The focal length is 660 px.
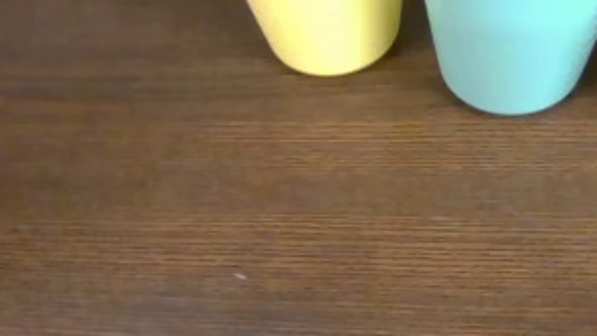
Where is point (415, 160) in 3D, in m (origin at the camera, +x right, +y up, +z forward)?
(0.046, 0.003, 0.251)

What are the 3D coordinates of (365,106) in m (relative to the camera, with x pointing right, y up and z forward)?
(0.028, 0.025, 0.272)

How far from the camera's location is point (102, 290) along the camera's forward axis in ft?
0.809

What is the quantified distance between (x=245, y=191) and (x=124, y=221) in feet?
0.156

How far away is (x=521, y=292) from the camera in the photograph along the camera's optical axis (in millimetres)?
212

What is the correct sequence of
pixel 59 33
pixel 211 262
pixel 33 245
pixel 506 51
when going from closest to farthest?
pixel 506 51 < pixel 211 262 < pixel 33 245 < pixel 59 33

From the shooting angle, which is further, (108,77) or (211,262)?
(108,77)

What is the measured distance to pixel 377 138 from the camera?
0.261 meters

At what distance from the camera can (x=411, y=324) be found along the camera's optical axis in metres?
0.213

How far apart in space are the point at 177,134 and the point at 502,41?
0.456ft

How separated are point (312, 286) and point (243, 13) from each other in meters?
0.147

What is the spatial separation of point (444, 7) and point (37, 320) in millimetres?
179

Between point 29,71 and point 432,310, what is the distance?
0.713 feet

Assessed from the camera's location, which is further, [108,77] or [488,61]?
[108,77]

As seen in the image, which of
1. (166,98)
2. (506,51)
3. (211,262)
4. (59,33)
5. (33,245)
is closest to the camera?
(506,51)

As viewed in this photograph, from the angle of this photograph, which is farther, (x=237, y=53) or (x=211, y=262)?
(x=237, y=53)

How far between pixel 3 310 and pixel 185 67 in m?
0.123

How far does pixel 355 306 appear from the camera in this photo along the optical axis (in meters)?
0.222

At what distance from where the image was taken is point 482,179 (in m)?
0.240

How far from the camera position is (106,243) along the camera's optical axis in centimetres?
25.8

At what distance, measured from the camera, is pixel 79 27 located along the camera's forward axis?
334 millimetres

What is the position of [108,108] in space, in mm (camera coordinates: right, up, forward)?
(-80, 25, 299)

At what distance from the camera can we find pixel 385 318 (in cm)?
21.7
